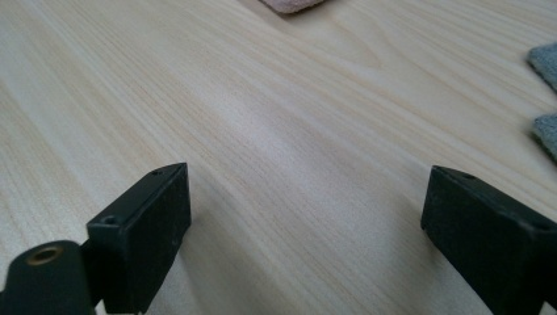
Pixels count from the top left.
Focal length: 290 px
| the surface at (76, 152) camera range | 4.5 inches. |
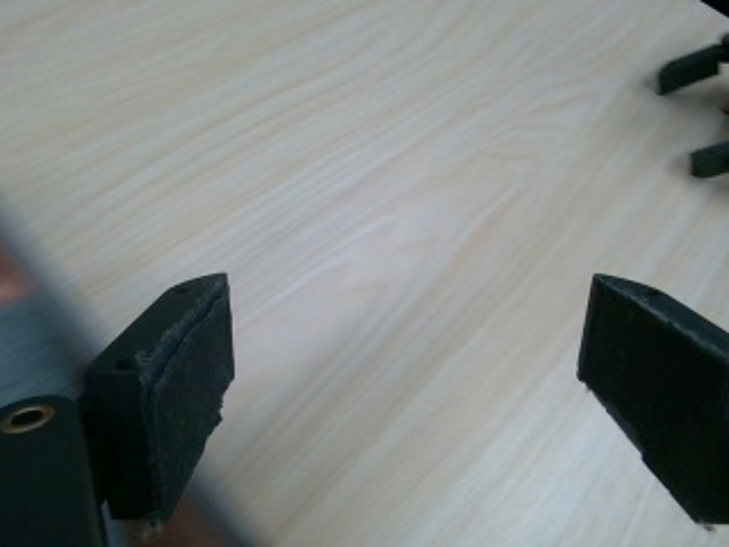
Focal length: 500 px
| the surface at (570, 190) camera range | 12.1 inches. |
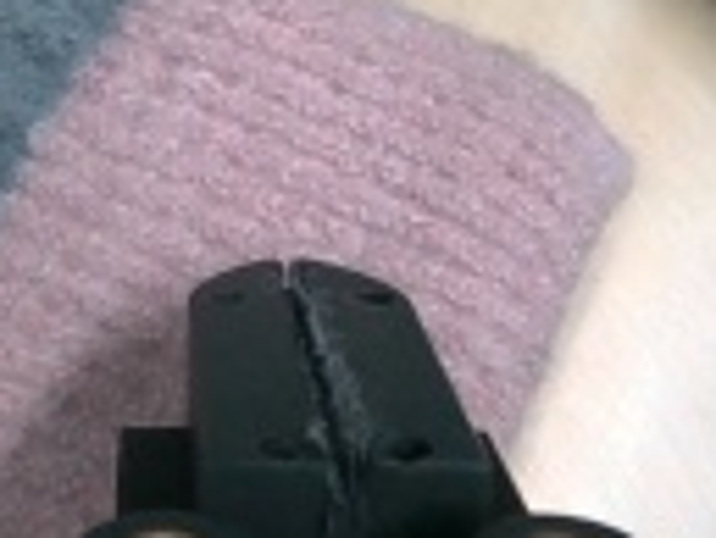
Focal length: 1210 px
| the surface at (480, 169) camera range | 5.7 inches. |
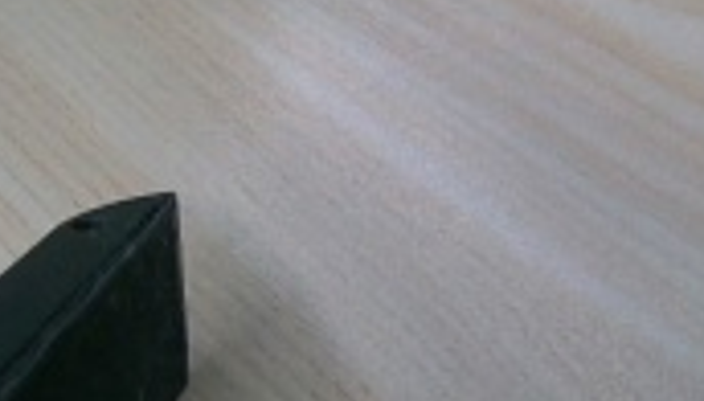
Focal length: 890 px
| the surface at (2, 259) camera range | 4.5 inches. |
